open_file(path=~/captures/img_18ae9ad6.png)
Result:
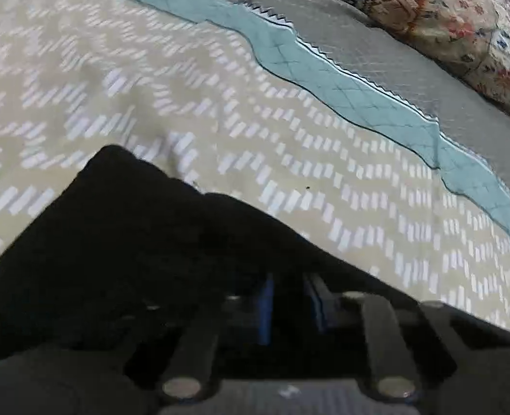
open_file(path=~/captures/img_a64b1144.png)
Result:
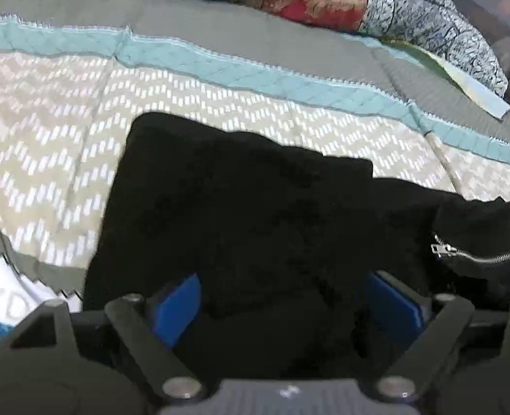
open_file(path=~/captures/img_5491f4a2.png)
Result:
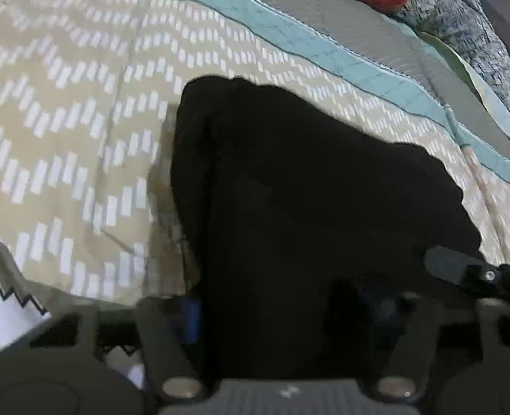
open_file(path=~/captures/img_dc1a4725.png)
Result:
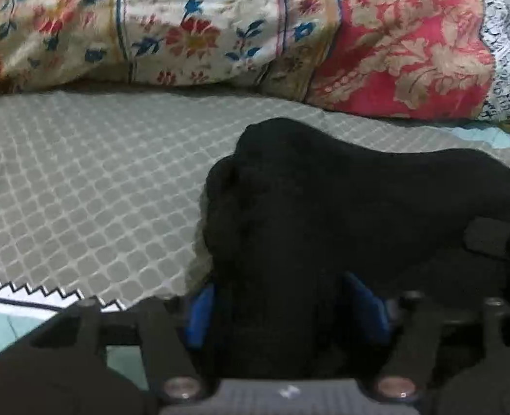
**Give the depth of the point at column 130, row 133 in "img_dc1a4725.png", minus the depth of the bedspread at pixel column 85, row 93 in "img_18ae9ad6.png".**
2.5in

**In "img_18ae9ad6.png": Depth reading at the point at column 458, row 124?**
14.6in

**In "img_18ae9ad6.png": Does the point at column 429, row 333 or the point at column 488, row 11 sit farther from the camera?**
The point at column 488, row 11

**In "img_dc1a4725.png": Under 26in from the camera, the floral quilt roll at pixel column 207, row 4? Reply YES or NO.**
YES

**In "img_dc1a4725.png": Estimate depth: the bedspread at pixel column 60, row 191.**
7.8in

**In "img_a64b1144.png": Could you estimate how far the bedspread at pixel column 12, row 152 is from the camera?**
9.7in

